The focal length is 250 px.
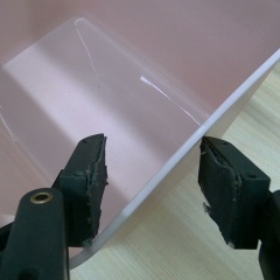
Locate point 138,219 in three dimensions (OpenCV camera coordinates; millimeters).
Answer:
(-2, 62, 198)

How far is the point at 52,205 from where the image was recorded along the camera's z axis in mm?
64

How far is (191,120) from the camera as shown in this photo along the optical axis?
0.743 ft

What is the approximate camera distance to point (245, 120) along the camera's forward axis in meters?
0.226

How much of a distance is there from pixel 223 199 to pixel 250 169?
0.012m

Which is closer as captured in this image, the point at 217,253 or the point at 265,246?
the point at 265,246

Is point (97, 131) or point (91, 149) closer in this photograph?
point (91, 149)

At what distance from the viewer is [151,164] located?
21.2 cm

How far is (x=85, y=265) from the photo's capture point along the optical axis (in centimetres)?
18.7

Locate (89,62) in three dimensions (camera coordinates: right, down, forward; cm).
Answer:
(-5.1, -7.8, 25.3)

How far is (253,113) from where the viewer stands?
9.00 inches

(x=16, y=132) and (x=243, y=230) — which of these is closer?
(x=243, y=230)

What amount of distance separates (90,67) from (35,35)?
70 millimetres

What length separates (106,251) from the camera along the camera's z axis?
190mm

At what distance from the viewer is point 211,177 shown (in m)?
0.089

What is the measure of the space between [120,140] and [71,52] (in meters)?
0.110

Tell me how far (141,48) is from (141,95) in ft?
0.159
